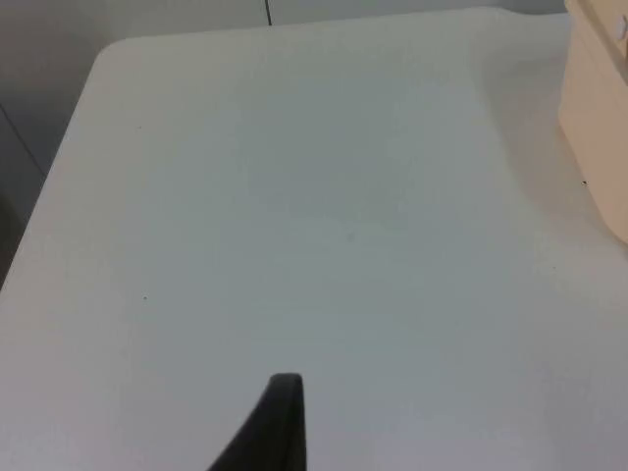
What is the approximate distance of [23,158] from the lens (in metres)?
0.929

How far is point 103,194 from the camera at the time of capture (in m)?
0.576

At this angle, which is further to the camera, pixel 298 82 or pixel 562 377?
pixel 298 82

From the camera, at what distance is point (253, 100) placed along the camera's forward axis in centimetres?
65.8

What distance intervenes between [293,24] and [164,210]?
339 mm

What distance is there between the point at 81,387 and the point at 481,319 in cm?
29.4

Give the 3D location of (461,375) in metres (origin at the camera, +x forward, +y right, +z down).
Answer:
(0.416, 0.099, 0.089)

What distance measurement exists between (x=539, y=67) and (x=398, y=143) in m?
0.193

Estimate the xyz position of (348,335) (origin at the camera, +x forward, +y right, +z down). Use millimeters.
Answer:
(446, 23, 66)

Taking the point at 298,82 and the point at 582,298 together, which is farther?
the point at 298,82

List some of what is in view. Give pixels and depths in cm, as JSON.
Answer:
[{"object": "box", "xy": [599, 128], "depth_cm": 49.4}]

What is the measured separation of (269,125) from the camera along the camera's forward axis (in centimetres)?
62.7

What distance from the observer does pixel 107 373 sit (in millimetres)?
443

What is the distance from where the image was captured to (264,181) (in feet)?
1.868

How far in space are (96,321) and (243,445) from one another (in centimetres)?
41.9

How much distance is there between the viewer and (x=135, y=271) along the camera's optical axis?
1.664 feet

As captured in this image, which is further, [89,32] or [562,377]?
[89,32]

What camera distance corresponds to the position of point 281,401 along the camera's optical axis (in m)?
0.104
